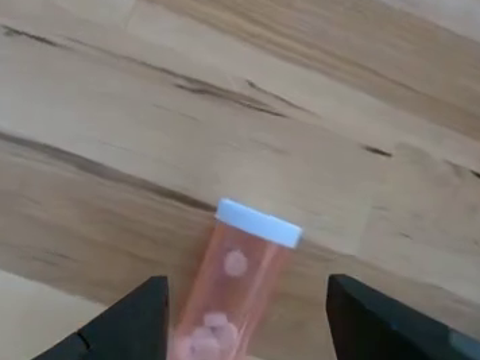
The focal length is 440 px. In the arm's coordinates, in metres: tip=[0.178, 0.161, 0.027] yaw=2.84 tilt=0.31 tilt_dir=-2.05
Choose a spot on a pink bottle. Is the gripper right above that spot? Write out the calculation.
Pink bottle: at (227, 310)
Going straight down, the gripper lands at: (238, 265)
Gap right in the picture ≈ -0.004 m
Gap up in the picture ≈ -0.015 m
Picture right, in the arm's axes = (cos(yaw), sin(yaw)) = (cos(2.84), sin(2.84)) = (-0.955, 0.297)
Picture up, in the arm's axes = (-sin(yaw), cos(yaw)) = (-0.297, -0.955)
Move = gap right × picture right + gap up × picture up = -0.004 × (-0.955, 0.297) + (-0.015) × (-0.297, -0.955) = (0.008, 0.013) m
Target = tip + move = (0.178, 0.161) + (0.008, 0.013) = (0.186, 0.174) m
Distance to move = √(0.008² + 0.013²) = 0.015 m
Lined up (within 0.02 m)? 0.015 < 0.02, so yes
